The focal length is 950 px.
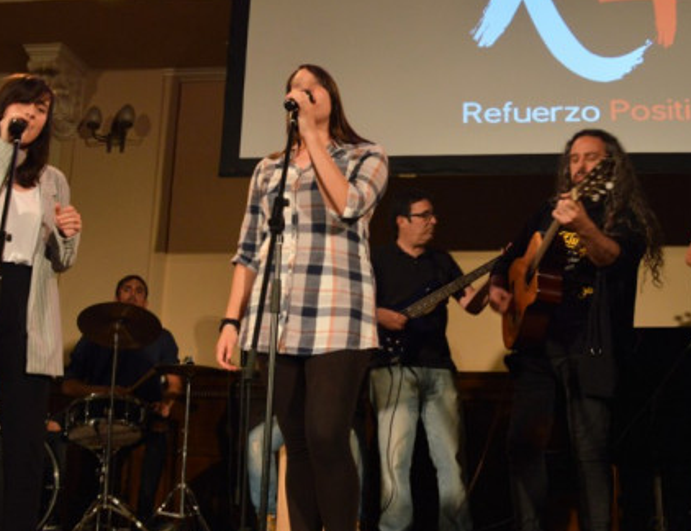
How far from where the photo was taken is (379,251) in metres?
4.53

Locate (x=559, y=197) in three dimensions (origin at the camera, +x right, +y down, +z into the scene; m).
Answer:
(0.70, -0.22, 3.12)

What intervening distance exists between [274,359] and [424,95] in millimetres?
2603

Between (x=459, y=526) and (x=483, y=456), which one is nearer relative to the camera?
(x=459, y=526)

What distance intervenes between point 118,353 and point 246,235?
10.6ft

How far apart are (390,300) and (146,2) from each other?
8.52 ft

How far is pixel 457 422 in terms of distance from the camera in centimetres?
432

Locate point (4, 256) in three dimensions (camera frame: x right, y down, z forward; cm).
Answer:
(-93, -2, 262)

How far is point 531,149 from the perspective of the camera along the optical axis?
427 centimetres

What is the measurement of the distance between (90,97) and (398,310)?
3366 millimetres

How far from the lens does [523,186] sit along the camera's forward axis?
583 cm

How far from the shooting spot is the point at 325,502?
2231 mm

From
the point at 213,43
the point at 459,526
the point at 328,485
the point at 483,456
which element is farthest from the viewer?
the point at 213,43

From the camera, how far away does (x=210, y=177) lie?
6486 mm

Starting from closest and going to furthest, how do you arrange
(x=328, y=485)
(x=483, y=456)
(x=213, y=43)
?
(x=328, y=485), (x=483, y=456), (x=213, y=43)

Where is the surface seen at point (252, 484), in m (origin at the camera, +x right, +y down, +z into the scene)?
(-0.45, 1.07, 4.68)

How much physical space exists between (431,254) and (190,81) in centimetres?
288

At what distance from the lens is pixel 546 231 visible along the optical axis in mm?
3317

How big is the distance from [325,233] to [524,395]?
1.30m

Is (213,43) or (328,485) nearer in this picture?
(328,485)

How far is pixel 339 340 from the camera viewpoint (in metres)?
2.25

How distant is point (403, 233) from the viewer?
4.48 meters
